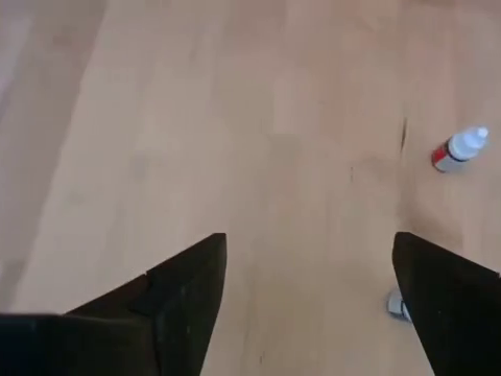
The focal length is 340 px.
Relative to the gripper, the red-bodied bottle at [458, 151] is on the right.
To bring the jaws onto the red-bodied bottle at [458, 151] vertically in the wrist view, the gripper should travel 0.5 cm up.
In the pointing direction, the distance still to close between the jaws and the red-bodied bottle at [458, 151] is 11.8 cm.
